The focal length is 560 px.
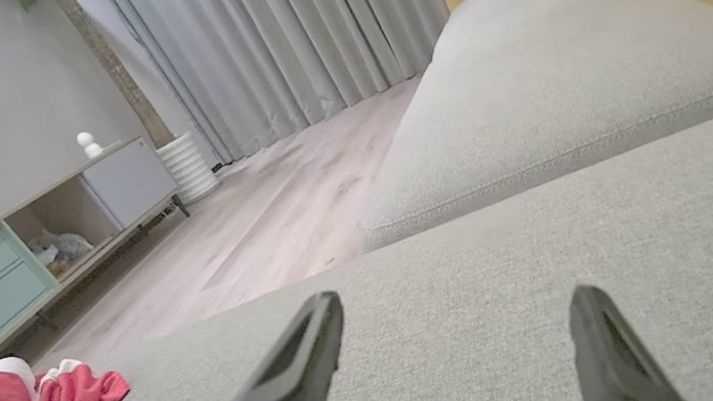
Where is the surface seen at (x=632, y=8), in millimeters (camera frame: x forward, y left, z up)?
(886, -446, 314)

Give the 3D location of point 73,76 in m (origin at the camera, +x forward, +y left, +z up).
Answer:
(3.547, 1.585, 0.688)

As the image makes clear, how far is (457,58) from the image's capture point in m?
1.250

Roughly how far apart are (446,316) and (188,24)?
4.099 meters

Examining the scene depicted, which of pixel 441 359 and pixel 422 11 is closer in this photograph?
pixel 441 359

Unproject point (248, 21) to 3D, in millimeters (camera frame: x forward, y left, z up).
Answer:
(3968, 684, 1160)

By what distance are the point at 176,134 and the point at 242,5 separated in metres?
0.966

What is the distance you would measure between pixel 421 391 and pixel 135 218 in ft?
9.574

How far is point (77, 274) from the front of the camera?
2.557 metres

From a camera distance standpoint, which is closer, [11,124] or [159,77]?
[11,124]

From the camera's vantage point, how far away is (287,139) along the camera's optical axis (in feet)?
13.523

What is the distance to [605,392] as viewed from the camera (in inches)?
2.95

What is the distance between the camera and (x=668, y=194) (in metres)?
0.317

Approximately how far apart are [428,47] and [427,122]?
9.918ft

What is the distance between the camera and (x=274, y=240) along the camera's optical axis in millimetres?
2122

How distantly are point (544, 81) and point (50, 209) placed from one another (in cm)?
277.3

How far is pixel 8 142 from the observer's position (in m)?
2.998

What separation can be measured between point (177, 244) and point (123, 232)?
27.9 cm

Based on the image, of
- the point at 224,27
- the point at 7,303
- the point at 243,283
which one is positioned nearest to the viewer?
the point at 243,283

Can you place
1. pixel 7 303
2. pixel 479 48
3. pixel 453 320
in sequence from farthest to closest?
pixel 7 303 > pixel 479 48 > pixel 453 320

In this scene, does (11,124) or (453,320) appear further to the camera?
(11,124)

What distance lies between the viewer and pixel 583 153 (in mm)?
586

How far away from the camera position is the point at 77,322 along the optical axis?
250.7 centimetres
